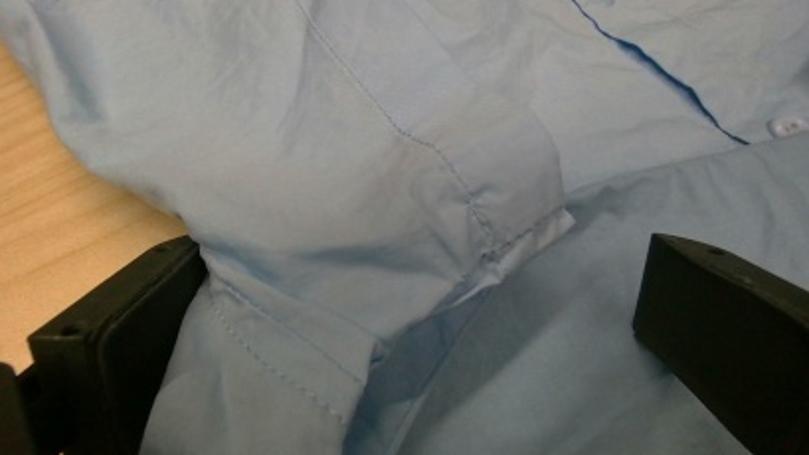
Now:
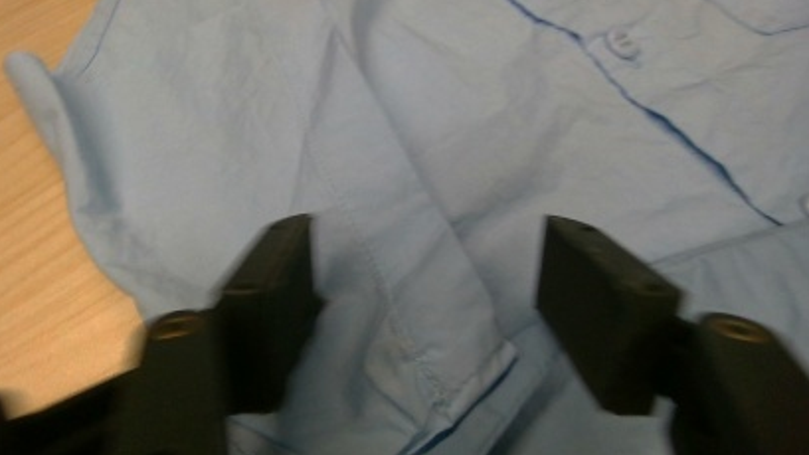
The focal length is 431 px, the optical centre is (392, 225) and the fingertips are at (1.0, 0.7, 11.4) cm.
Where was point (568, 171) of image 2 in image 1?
[540, 90]
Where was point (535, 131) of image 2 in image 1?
[509, 51]
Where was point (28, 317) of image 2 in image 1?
out of view
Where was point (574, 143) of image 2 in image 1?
[547, 65]
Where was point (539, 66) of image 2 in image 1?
out of view
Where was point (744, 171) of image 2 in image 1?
[713, 95]
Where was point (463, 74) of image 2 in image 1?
[439, 1]
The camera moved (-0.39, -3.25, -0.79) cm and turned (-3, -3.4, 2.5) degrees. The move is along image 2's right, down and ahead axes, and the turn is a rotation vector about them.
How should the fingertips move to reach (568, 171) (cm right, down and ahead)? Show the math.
Same point in image 1: (540, 90)
Lens distortion: small
With the camera's turn undone = (540, 90) rotated by (3, 3.4, -2.5) degrees = (565, 54)
Parallax in y = 54 - 171 = -117 px
Pixels from centre = 54 - 225 = -171 px
Depth = (focal length * move down - pixels from centre * move ahead) / parallax = (431 * (-3.25) - (-171) * (-0.79)) / (-117) = (-1400.75 - 135.09) / (-117) = -1535.84 / (-117) = 13.1 cm
Right of the camera = (x - centre x) * depth / focal length = (568 - 392) * 13.1 / 431 = 5.3 cm
Down from the camera = (y - centre y) * depth / focal length = (171 - 225) * 13.1 / 431 = -1.6 cm
From the fingertips = (right, down, depth) - fingertips = (5.3, -1.6, 13.1) - (1.0, 0.7, 11.4) = (4.3, -2.3, 1.7) cm
Would the fingertips close on that exact spot? no
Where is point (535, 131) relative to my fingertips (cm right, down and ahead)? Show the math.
Same point in image 1: (509, 51)
Lens distortion: small
With the camera's turn undone = (509, 51) rotated by (3, 3.4, -2.5) degrees = (531, 15)
Parallax in y = 15 - 131 = -116 px
Pixels from centre = 15 - 225 = -210 px
Depth = (focal length * move down - pixels from centre * move ahead) / parallax = (431 * (-3.25) - (-210) * (-0.79)) / (-116) = (-1400.75 - 165.9) / (-116) = -1566.65 / (-116) = 13.5 cm
Right of the camera = (x - centre x) * depth / focal length = (535 - 392) * 13.5 / 431 = 4.5 cm
Down from the camera = (y - centre y) * depth / focal length = (131 - 225) * 13.5 / 431 = -2.9 cm
From the fingertips = (right, down, depth) - fingertips = (4.5, -2.9, 13.5) - (1.0, 0.7, 11.4) = (3.5, -3.6, 2.1) cm
Would the fingertips close on that exact spot? no
